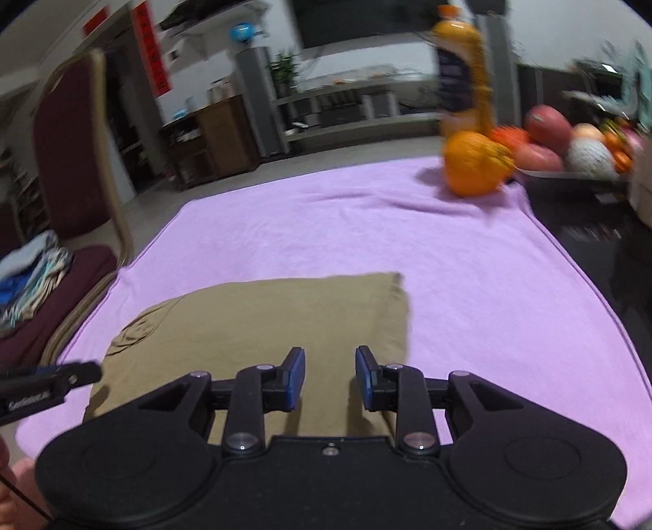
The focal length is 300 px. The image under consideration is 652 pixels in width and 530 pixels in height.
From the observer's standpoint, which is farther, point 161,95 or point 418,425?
point 161,95

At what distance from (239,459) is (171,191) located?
3.047m

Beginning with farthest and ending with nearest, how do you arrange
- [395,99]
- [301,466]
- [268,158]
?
[268,158], [395,99], [301,466]

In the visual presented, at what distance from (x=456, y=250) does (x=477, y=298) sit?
74mm

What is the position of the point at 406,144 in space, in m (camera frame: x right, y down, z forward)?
(0.541, -0.981, 1.965)

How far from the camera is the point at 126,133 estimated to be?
9.295 feet

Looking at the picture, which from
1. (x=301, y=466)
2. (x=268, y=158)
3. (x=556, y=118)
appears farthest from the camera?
(x=268, y=158)

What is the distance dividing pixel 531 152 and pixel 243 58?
7.639ft

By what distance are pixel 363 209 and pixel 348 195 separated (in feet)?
0.189

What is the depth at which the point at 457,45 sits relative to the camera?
0.300 metres

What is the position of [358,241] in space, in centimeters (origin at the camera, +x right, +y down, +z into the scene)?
(3.2, -4.6, 35.0)

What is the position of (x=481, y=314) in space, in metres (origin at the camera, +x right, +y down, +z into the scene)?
(0.124, 0.028, 0.226)

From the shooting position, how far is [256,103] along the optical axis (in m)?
2.034

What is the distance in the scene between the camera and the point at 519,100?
5.627 feet

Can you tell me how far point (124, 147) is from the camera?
289.3cm

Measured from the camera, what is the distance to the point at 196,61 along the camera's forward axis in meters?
1.913

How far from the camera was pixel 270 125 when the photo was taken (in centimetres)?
215.0

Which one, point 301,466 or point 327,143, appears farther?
point 327,143

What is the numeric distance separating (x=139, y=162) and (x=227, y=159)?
2.016 m

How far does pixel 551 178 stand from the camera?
320 millimetres

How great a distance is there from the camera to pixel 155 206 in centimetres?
233.0

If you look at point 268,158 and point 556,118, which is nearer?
point 556,118

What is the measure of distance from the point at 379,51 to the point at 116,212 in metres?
2.268
